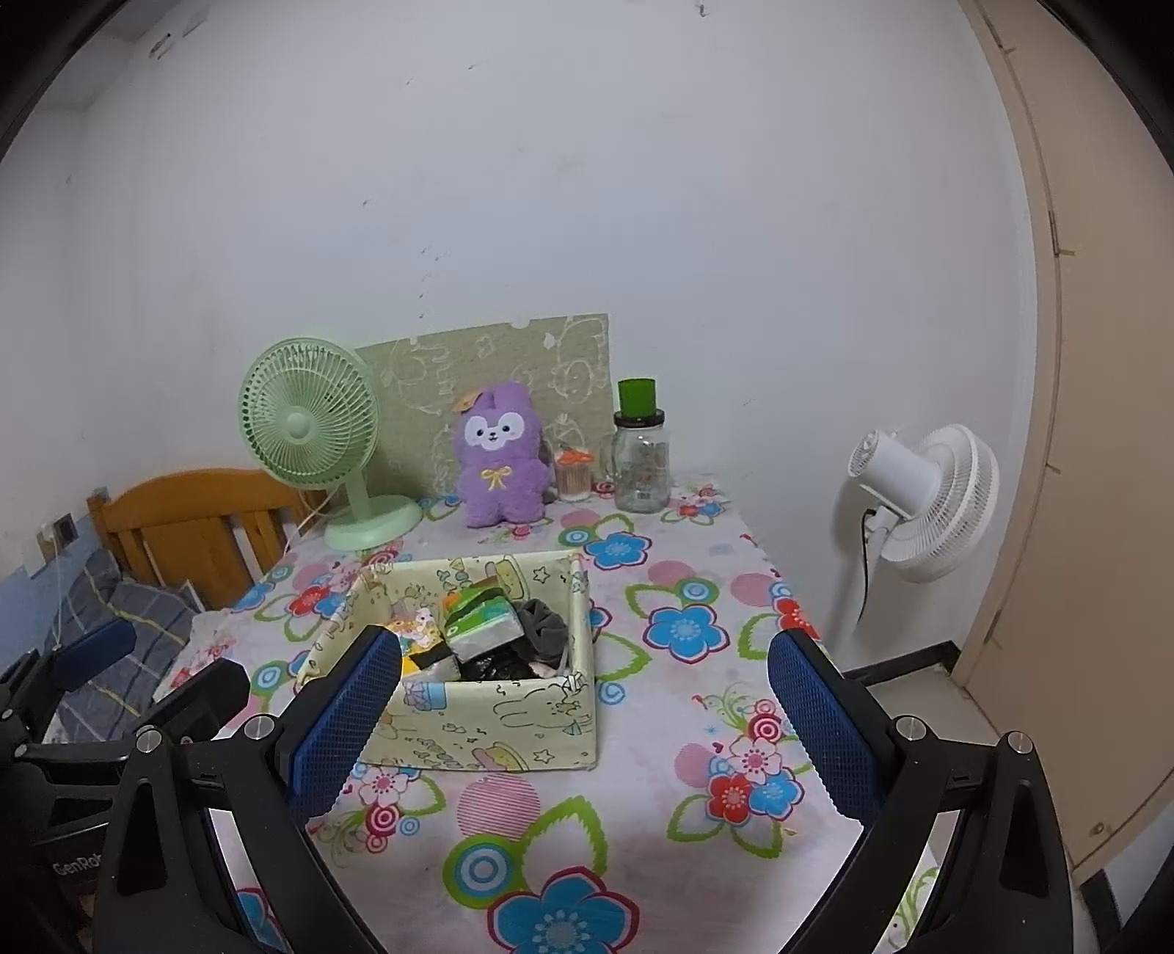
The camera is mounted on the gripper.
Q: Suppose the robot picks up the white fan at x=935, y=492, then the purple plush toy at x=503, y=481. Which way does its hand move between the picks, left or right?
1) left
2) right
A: 1
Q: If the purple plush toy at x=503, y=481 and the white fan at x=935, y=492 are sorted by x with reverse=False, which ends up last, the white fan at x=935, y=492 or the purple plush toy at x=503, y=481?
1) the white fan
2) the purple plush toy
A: 1
